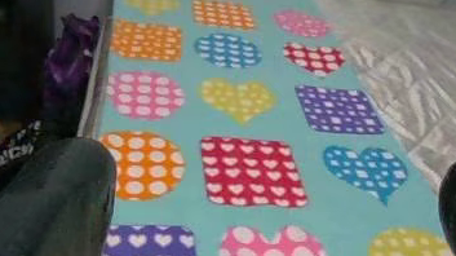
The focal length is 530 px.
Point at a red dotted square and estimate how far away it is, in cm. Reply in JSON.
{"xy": [249, 172], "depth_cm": 70.7}
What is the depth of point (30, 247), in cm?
6.5
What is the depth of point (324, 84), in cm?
94.2
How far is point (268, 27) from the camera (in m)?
1.090
